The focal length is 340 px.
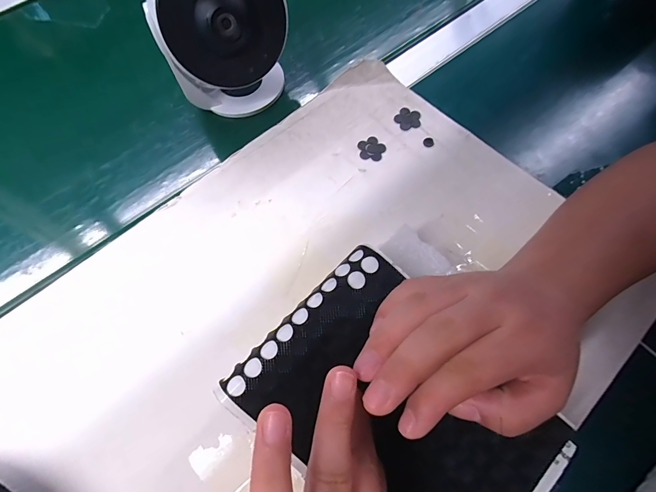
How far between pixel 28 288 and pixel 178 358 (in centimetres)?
15.2

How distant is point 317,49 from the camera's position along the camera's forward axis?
1.305 feet

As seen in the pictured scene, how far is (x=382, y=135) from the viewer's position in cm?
33.8

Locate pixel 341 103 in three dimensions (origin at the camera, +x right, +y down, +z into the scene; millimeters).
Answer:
(14, -147, 355)

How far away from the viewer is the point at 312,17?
423 mm

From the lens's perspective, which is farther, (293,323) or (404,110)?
(404,110)

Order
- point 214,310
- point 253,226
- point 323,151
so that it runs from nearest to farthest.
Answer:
point 214,310
point 253,226
point 323,151

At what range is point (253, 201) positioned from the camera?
31.3 centimetres

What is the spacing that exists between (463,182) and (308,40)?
25.3 centimetres

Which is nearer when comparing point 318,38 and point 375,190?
point 375,190

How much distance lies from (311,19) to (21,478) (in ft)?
1.661

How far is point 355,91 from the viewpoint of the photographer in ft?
1.177

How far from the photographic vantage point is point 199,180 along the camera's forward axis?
0.321 metres

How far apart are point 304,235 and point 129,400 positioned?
0.179 m

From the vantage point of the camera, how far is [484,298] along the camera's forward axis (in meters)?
0.162

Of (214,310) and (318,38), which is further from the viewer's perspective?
(318,38)

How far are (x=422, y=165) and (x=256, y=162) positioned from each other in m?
0.157

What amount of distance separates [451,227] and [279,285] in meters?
0.155

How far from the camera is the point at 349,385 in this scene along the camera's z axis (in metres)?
0.142

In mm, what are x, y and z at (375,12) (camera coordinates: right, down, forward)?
(59, -294, 431)

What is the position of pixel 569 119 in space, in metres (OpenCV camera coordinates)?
(0.240, -0.126, 0.341)

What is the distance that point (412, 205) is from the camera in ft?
1.011

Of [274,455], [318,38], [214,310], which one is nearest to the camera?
[274,455]
